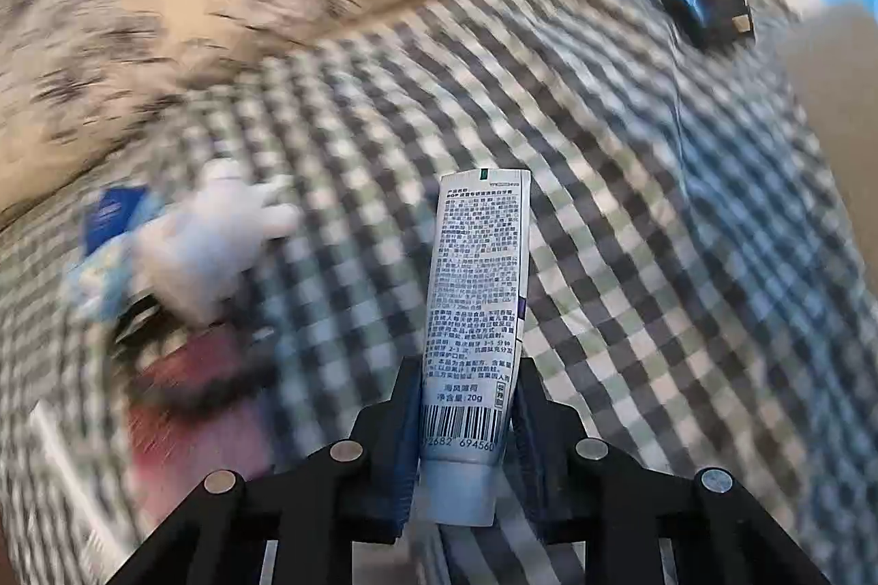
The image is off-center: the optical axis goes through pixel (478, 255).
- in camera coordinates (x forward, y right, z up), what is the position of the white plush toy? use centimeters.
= [14.4, -10.1, 1.1]
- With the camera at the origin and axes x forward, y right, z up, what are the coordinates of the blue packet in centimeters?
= [16.2, -18.5, 2.6]
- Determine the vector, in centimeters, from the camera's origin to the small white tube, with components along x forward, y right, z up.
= [11.4, 0.4, -0.7]
